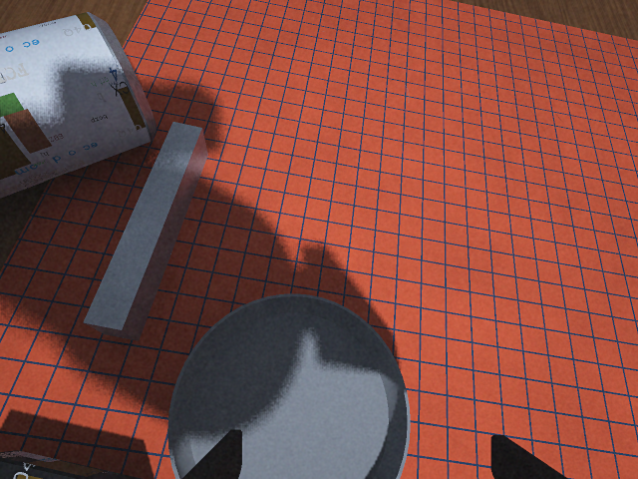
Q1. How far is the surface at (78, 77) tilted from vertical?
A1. About 53 deg.

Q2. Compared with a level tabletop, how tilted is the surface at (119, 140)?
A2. About 82 deg.

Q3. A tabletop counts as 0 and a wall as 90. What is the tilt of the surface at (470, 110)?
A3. About 0 deg.

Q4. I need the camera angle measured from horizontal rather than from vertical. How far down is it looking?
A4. About 64 deg.

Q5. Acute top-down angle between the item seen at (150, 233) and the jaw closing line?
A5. About 81 deg.

